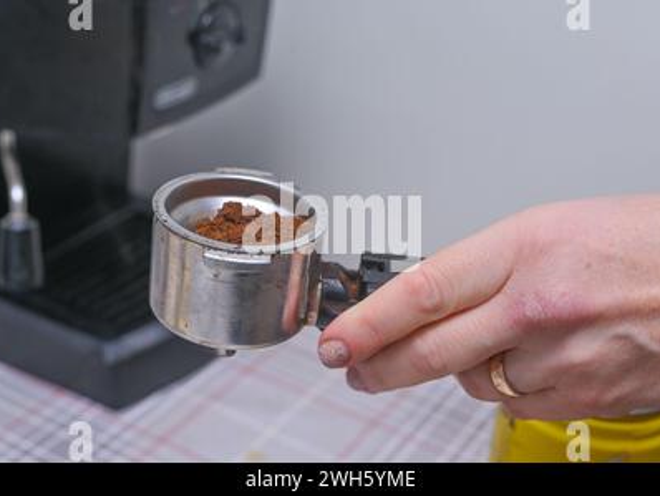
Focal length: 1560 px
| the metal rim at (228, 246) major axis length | 6.5 cm |
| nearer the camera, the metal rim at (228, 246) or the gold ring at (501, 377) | the metal rim |
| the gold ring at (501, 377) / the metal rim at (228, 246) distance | 15.4 cm |
